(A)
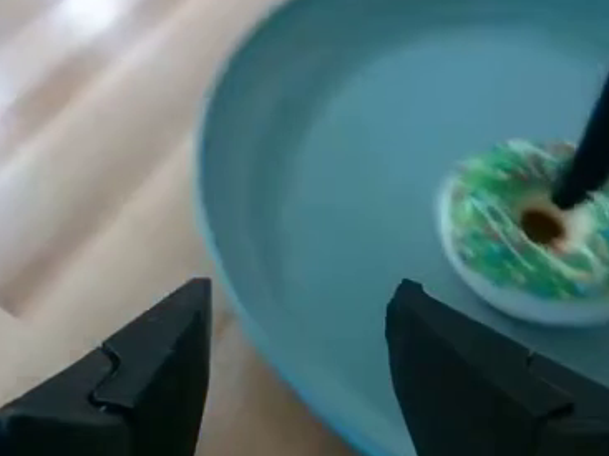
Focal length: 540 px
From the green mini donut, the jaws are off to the left as seen in the photo.
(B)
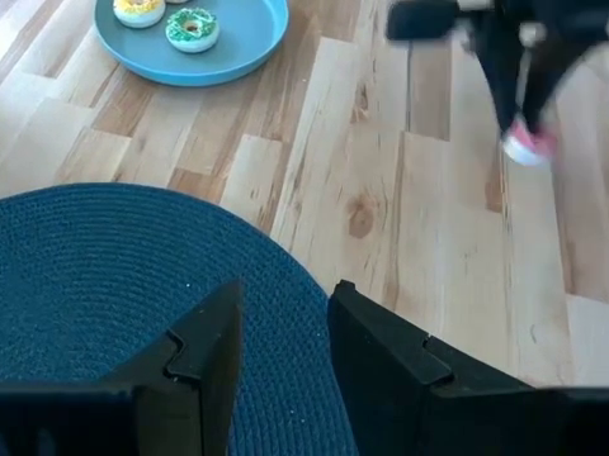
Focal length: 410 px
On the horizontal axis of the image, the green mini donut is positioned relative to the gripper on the left.
